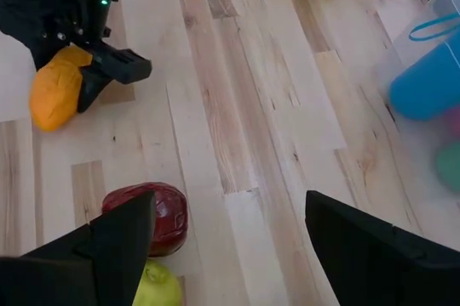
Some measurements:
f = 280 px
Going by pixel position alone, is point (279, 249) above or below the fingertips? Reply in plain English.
In the frame, point (279, 249) is below the fingertips.
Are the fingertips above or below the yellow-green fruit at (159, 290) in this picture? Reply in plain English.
In the picture, the fingertips are above the yellow-green fruit at (159, 290).
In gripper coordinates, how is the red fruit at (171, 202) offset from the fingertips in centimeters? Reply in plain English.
4.3 cm to the left, 8.2 cm down and 13.8 cm forward to reach the red fruit at (171, 202).
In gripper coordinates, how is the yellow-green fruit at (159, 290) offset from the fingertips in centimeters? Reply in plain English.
5.2 cm to the left, 14.7 cm down and 9.4 cm forward to reach the yellow-green fruit at (159, 290).
